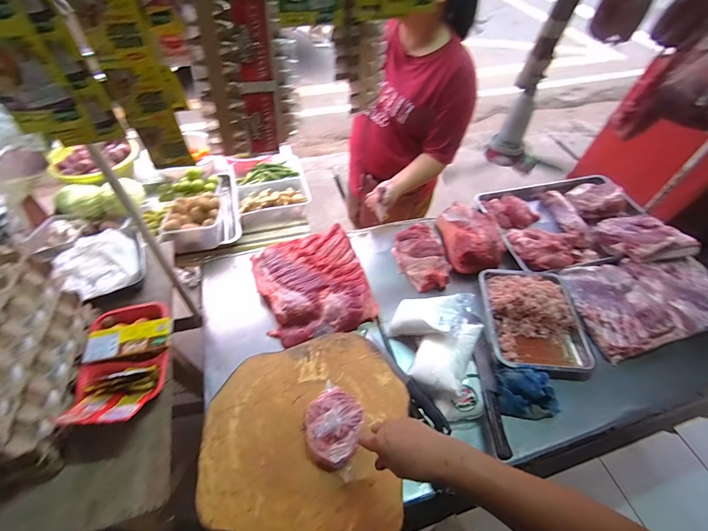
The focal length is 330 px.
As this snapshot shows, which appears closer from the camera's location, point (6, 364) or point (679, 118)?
point (6, 364)

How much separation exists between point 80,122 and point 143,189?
77.5 centimetres

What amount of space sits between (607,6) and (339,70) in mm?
485

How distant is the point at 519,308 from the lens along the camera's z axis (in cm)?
90.6

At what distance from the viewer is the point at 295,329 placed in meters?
0.850

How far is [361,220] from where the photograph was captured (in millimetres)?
1324

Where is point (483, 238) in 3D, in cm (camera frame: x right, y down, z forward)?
(39.7, -8.2, 100.2)

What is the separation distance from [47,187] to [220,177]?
59.5cm

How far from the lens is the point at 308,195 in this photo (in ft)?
3.764

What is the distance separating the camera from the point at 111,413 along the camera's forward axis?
52.3 centimetres

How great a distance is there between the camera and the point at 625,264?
3.437ft

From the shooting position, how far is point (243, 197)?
1173 mm

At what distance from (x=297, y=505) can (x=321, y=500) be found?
0.041 m

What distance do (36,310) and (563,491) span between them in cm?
80.3

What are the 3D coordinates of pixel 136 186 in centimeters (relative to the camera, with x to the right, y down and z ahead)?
(-73.8, -26.7, 111.3)

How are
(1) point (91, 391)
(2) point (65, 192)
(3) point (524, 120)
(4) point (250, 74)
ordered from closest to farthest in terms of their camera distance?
(4) point (250, 74), (1) point (91, 391), (3) point (524, 120), (2) point (65, 192)

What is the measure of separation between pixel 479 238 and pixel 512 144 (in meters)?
0.342

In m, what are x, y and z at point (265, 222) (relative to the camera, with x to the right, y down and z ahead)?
(-0.299, -0.146, 1.110)

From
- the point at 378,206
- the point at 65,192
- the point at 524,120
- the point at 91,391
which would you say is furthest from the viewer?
the point at 65,192

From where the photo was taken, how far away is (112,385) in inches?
22.61

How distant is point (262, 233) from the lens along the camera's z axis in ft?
3.634

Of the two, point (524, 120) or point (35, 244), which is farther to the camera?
point (35, 244)

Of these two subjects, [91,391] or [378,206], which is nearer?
[91,391]
